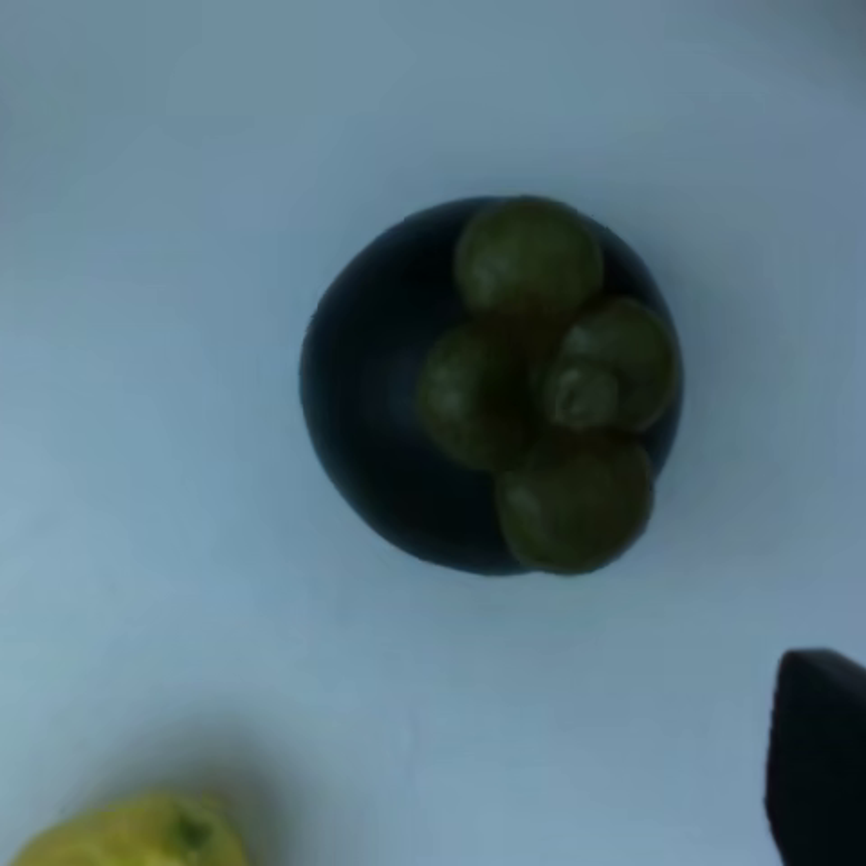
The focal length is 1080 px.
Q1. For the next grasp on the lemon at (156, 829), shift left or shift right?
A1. Measured against the claw, the lemon at (156, 829) lies left.

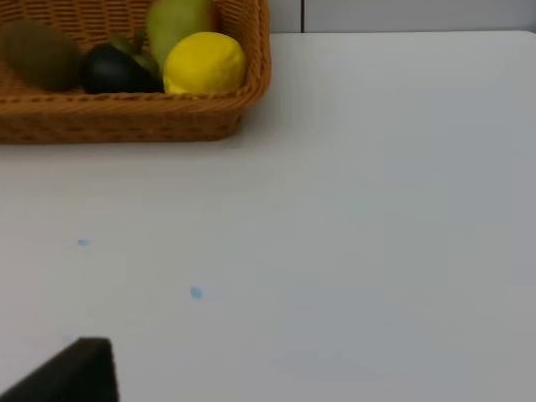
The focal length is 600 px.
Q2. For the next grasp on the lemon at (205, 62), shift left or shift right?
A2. Measured against the claw, the lemon at (205, 62) lies left.

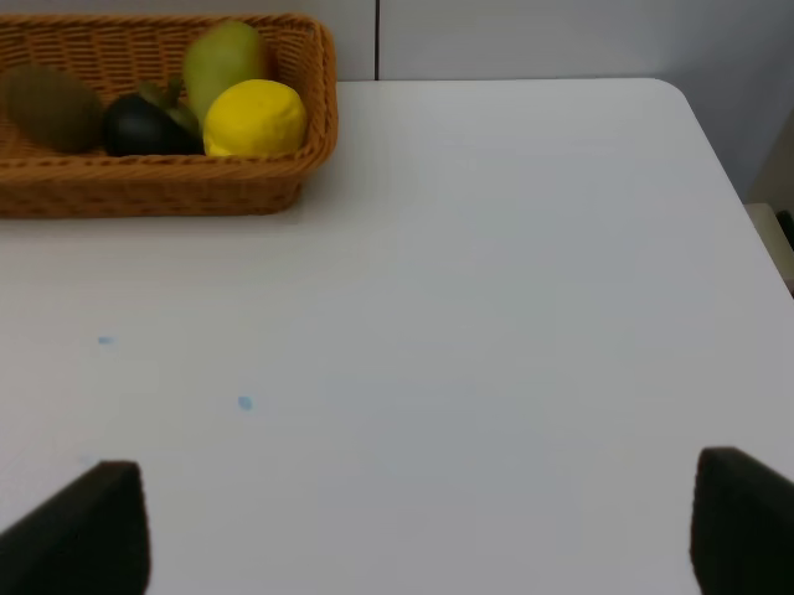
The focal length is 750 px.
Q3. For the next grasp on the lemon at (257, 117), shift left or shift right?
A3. Measured against the claw, the lemon at (257, 117) lies left.

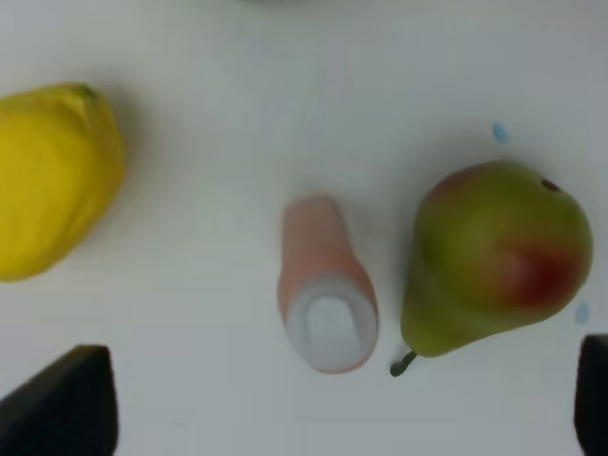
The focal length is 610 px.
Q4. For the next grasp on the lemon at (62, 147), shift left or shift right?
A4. Measured against the claw, the lemon at (62, 147) lies left.

